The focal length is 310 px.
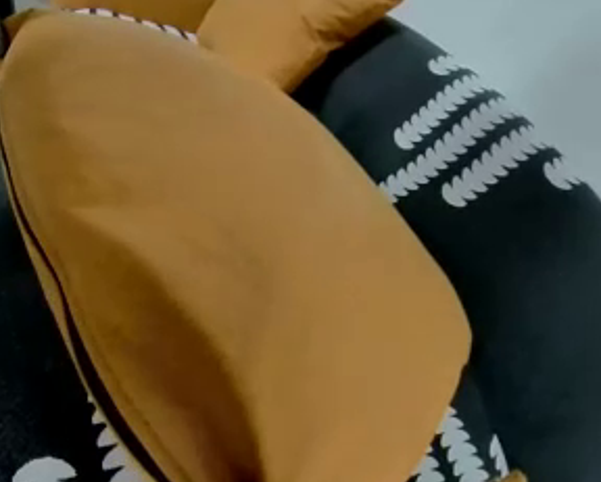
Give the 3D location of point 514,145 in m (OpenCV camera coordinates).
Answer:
(0.294, -0.147, 0.417)

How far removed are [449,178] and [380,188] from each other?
0.109 m

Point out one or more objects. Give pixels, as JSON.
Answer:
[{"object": "cushion", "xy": [207, 270]}]

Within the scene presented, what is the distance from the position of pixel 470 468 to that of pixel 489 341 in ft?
0.532

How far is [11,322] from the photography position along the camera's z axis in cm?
18.9

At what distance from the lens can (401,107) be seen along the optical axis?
544mm

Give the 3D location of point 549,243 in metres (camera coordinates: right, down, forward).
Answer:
(0.312, -0.016, 0.358)

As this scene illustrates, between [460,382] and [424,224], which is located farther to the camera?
[424,224]

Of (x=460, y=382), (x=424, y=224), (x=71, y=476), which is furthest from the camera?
(x=424, y=224)

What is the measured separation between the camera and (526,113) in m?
0.457

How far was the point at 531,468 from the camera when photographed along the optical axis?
0.280 meters

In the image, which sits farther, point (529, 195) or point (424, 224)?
point (424, 224)

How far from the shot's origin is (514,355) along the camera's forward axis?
1.125ft

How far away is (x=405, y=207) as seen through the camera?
1.615 feet

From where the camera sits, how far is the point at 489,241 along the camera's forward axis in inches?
15.94

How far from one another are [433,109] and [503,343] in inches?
14.48

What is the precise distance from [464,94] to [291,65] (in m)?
0.290

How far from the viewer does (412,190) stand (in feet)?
1.619
